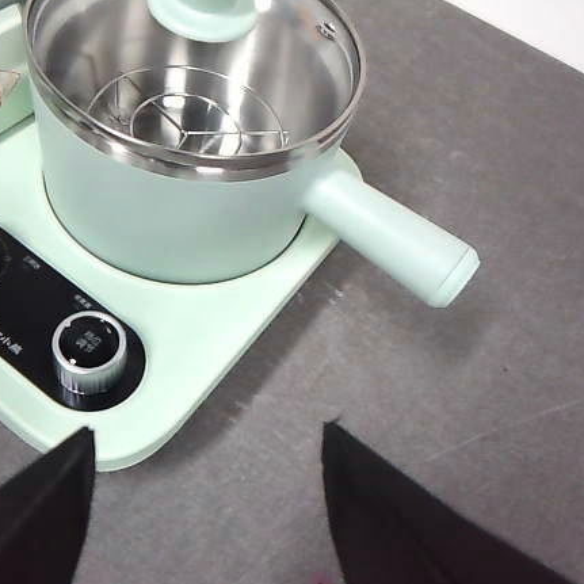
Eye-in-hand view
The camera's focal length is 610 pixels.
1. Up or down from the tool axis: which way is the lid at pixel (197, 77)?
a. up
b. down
a.
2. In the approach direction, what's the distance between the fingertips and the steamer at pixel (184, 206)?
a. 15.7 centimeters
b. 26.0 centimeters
a.
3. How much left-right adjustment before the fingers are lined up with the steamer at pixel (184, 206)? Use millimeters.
10 millimeters left
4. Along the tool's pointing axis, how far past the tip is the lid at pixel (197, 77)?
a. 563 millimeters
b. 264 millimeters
b.
